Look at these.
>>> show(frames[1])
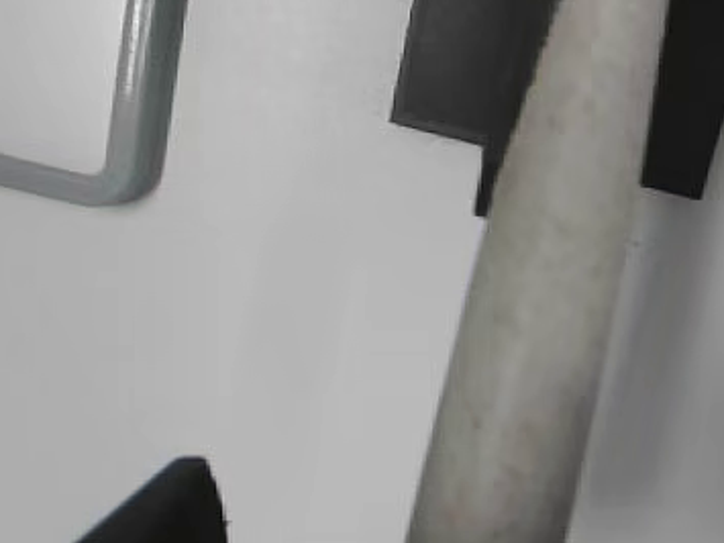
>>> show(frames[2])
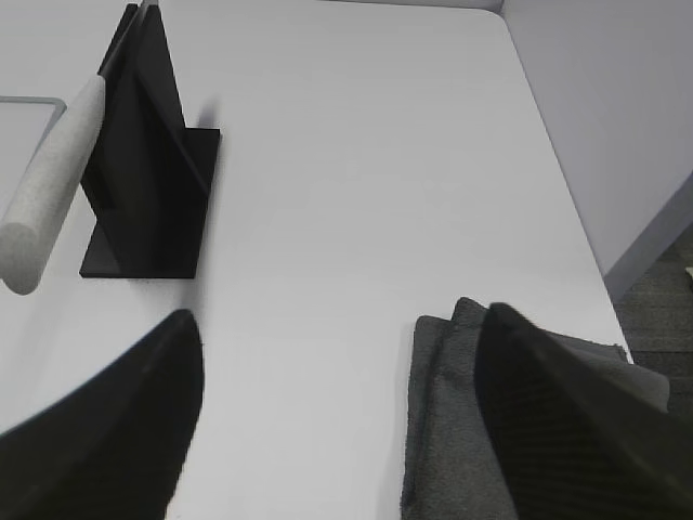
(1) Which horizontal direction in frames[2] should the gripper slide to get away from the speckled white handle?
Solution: right
